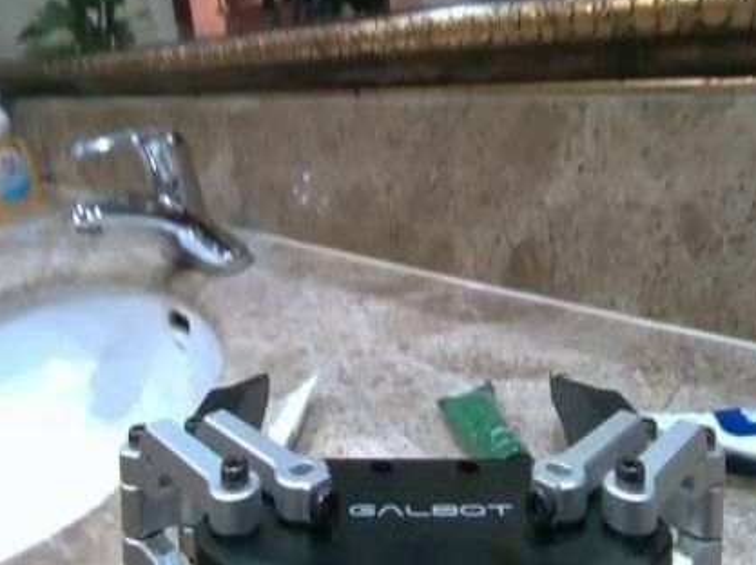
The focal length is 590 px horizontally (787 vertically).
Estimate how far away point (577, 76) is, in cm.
41.9
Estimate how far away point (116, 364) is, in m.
0.598
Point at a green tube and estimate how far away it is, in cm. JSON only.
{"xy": [474, 415], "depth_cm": 34.8}
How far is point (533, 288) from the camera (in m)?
0.472
